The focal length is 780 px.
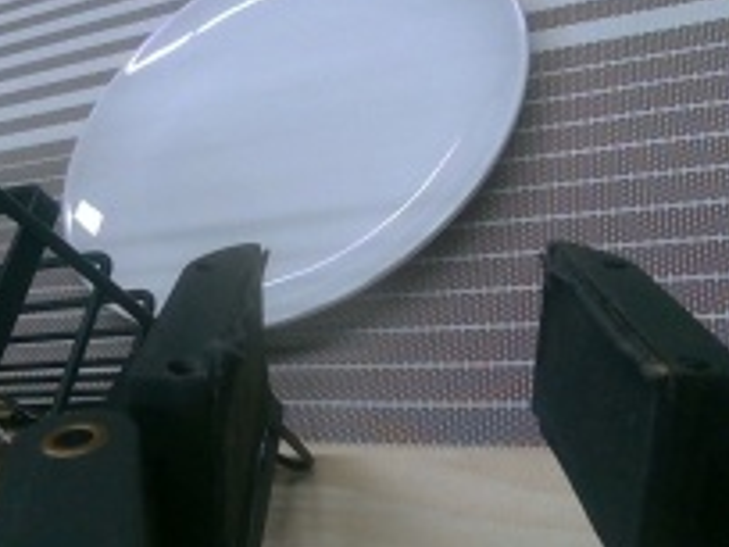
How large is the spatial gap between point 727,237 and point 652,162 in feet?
0.117

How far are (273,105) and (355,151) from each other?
5.3cm

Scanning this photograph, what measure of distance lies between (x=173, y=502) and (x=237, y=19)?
0.323 m

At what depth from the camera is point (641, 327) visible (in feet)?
0.261

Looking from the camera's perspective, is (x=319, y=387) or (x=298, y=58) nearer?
(x=319, y=387)

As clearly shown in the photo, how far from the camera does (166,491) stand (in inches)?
2.92

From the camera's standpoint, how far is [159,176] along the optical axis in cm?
33.0

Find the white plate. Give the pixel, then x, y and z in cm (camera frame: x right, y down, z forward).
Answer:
[309,101], at (-2.3, -7.1, 32.0)

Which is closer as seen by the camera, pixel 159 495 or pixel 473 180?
pixel 159 495

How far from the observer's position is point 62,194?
0.331 meters

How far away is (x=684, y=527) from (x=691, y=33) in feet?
0.779

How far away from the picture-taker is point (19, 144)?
1.300 ft

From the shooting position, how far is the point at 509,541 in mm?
209

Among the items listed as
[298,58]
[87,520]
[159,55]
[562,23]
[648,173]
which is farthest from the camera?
[159,55]

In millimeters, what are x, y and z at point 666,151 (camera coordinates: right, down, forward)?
(96, -39, 251)

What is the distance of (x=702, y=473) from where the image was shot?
0.074 metres

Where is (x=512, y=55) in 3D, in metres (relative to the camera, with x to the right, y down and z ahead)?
(0.053, -0.078, 0.277)

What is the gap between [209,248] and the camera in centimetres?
29.7
